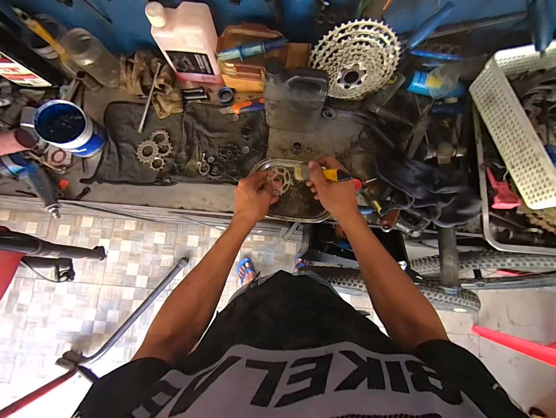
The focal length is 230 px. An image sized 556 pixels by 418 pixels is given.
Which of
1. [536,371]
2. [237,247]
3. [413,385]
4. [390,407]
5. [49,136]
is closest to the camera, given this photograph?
[390,407]

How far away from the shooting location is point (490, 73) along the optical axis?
48.6cm

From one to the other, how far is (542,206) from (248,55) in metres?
0.642

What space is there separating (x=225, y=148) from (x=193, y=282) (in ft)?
1.145

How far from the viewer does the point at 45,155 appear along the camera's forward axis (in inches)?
23.02

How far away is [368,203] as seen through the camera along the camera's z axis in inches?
22.76

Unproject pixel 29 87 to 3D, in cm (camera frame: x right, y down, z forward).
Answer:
(-64.7, -31.6, 61.1)

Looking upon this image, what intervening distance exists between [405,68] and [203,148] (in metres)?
0.541

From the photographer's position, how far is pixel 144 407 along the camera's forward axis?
21.9cm

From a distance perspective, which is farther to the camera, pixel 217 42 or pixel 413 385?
pixel 217 42

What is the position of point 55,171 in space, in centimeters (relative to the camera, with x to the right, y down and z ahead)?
(-54.8, -9.2, 58.0)

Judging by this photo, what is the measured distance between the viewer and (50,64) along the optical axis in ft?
1.899

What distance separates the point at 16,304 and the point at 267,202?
1.762 meters

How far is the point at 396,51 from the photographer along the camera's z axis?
0.490 m

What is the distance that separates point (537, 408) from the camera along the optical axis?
1.172m

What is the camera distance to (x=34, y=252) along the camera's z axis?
68.1 cm

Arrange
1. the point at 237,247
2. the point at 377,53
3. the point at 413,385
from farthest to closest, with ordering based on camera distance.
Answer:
the point at 377,53 → the point at 237,247 → the point at 413,385

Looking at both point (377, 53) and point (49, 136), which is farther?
point (49, 136)

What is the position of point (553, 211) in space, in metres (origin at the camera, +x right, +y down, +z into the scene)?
(0.577, 0.005, 0.491)

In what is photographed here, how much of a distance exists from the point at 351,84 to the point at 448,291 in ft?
1.705

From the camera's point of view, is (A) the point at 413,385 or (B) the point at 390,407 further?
(A) the point at 413,385

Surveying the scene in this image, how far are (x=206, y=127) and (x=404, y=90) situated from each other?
0.517 m

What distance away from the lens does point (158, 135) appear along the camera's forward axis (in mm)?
611
